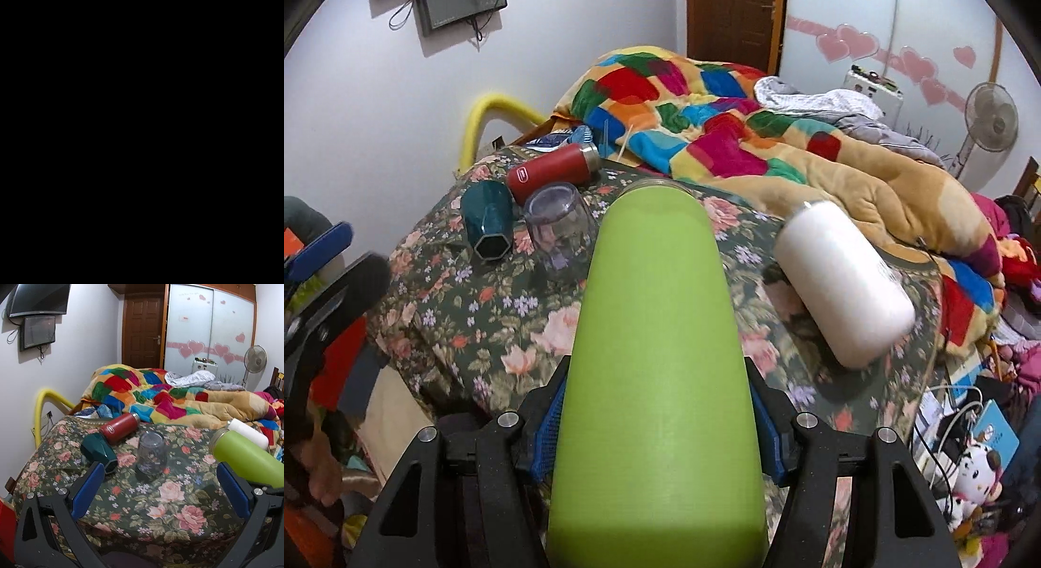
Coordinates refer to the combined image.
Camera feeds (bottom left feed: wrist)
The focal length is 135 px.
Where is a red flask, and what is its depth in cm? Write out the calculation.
Pixel: (119, 429)
Edges: (114, 418), (126, 436)
Span in pixels = √((126 − 114)² + (436 − 418)²) = 22 px
Actual span ≈ 6.0 cm
Distance = focal length × actual span ÷ span in pixels = 135 × 6.0 ÷ 22 = 36.8 cm
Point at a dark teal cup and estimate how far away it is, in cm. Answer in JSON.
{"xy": [99, 452], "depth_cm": 26.8}
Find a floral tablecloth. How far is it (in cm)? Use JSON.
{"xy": [171, 502], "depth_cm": 24.2}
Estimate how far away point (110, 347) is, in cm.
214.1
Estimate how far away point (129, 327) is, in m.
2.161
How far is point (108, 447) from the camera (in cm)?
29.0
